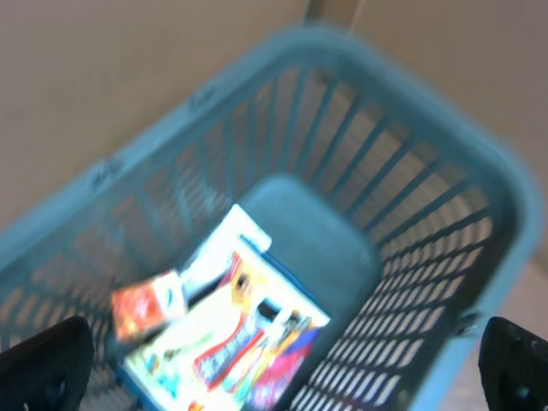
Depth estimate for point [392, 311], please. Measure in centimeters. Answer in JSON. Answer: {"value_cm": 40.6}
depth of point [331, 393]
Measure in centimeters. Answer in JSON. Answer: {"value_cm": 37.3}
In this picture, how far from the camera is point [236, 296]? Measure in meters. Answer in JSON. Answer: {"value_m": 0.441}
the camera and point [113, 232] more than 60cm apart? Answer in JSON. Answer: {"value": false}
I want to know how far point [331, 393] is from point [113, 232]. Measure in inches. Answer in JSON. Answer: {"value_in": 10.4}
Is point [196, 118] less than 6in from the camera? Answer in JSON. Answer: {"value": false}
